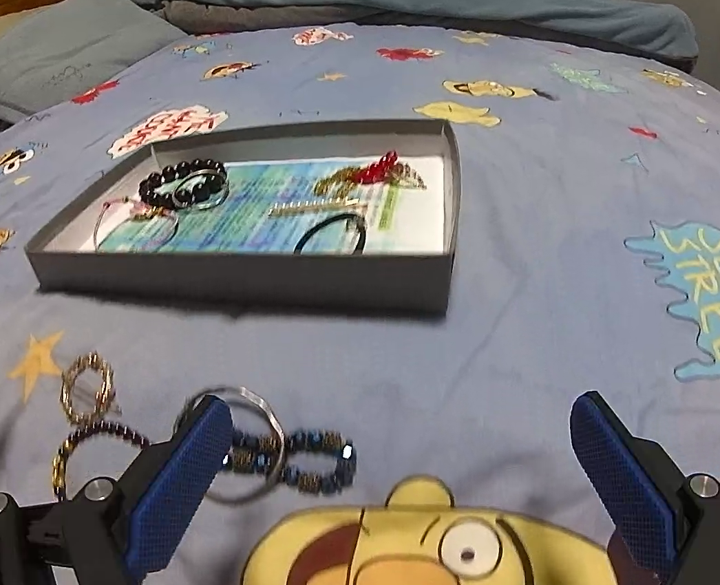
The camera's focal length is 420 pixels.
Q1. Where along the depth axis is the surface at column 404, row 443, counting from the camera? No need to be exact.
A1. approximately 0.16 m

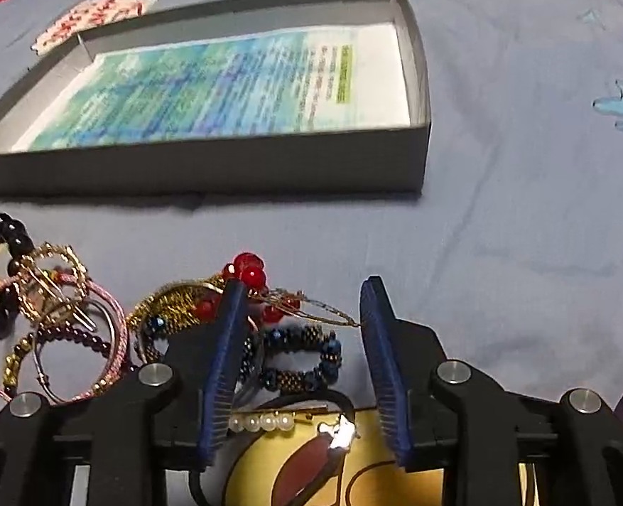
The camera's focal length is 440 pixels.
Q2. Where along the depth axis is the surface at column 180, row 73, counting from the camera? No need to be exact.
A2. approximately 0.30 m

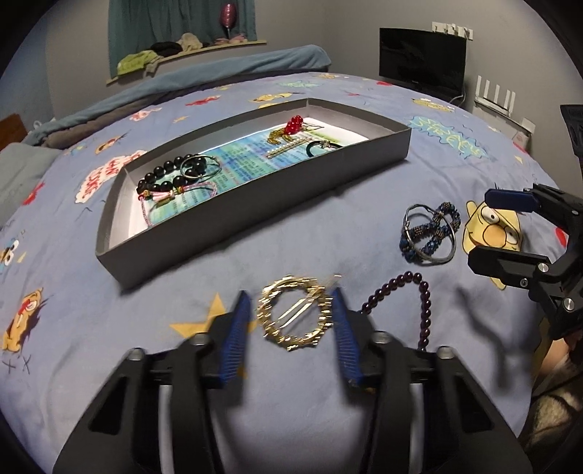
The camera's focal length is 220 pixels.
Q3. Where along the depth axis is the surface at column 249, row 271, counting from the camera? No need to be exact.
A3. approximately 0.13 m

